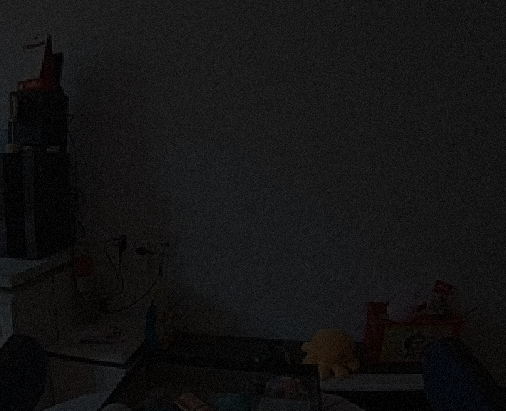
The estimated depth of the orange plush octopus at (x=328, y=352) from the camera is 1.38 meters.
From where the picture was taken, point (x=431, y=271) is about 1.64 meters away.
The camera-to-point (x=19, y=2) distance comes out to 1.70 meters.
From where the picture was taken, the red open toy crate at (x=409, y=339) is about 1.44 meters away.
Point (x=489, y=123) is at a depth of 1.58 meters.
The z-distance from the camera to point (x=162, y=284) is 1.66 meters.
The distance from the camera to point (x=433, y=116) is 1.60 meters.
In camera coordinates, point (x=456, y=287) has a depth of 1.63 meters.
